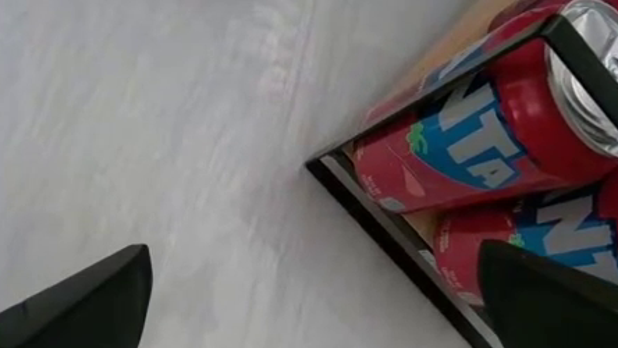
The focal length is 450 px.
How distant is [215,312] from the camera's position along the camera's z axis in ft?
0.805

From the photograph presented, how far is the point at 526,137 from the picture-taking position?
6.13 inches

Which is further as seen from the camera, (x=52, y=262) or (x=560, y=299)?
(x=52, y=262)

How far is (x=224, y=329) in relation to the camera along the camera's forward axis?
24.6cm

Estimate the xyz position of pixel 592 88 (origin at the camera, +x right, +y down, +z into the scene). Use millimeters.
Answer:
(79, -24, 133)

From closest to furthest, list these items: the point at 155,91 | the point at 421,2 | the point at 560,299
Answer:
1. the point at 560,299
2. the point at 155,91
3. the point at 421,2

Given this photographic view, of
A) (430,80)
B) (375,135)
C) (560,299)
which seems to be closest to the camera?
(560,299)

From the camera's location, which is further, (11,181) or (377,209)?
(377,209)

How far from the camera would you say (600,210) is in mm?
164

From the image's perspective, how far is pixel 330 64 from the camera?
31.0 centimetres

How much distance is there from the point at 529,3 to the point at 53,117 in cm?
28.0

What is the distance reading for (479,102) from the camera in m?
0.165

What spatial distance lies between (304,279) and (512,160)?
0.147 meters

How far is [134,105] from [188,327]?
0.129m

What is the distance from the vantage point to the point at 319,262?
277 mm

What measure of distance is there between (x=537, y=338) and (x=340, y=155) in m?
0.169

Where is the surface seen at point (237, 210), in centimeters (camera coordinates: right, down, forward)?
(-4.3, 2.2, 26.3)

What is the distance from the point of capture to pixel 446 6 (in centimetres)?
36.4

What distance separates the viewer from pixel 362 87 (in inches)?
12.47

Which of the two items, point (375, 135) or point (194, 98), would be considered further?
point (194, 98)

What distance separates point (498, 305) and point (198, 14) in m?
0.245

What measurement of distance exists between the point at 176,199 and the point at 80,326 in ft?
0.613

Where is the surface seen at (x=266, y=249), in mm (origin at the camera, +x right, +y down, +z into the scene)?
(-26, 45, 265)
